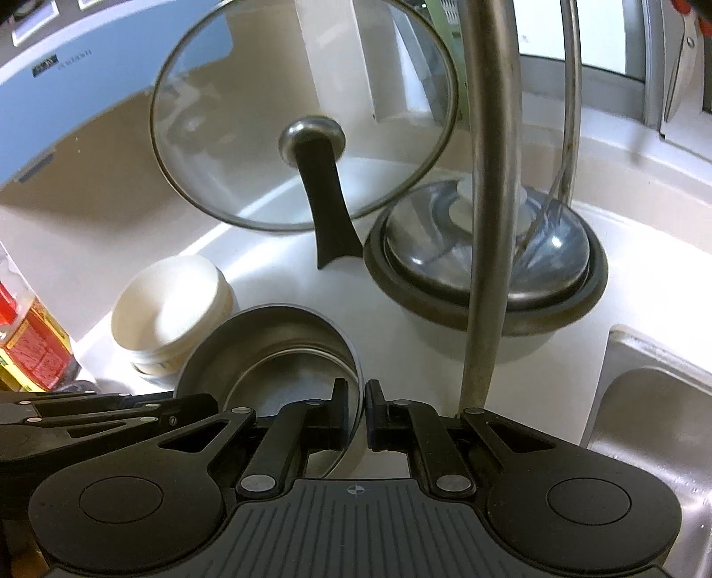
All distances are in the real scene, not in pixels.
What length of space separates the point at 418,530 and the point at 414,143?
1.520 feet

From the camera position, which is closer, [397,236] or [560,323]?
[560,323]

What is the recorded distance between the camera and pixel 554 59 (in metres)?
0.323

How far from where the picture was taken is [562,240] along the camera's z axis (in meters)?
0.214

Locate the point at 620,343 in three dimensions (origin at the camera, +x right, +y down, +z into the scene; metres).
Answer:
(0.273, 0.040, 0.252)

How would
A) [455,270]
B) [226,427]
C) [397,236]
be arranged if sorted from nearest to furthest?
[226,427] < [455,270] < [397,236]

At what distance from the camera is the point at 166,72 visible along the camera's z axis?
0.214m

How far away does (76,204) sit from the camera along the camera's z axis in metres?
0.259

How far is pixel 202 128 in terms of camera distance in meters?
0.347

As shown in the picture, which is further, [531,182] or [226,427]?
[531,182]

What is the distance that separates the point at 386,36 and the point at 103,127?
387 mm

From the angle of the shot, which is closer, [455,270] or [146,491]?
[146,491]

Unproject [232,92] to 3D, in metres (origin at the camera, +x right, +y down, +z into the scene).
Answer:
(-0.156, -0.280, 0.358)

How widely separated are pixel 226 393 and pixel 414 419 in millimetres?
137

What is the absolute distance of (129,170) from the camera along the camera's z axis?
298mm

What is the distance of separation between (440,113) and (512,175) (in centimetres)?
36.1

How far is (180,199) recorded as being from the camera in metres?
0.365

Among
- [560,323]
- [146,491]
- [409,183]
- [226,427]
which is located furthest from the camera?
[409,183]

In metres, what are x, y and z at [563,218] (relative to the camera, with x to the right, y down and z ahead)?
(0.179, -0.071, 0.232)

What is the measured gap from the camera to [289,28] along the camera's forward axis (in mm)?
367

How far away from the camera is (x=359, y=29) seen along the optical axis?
344 millimetres

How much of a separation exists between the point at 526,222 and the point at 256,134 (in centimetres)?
37.4

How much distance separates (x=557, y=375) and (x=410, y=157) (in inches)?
13.54
